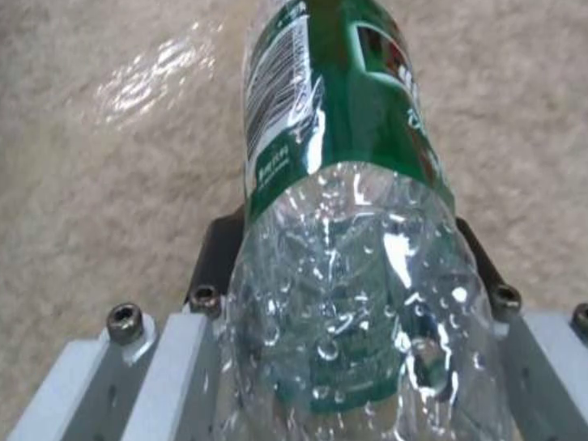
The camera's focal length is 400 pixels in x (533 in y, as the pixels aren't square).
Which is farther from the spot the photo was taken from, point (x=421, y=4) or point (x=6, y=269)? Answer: point (x=421, y=4)
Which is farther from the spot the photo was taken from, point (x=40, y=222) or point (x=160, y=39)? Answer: point (x=160, y=39)
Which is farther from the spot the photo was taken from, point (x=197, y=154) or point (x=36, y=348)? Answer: point (x=197, y=154)
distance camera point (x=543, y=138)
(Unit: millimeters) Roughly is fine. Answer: 186 mm
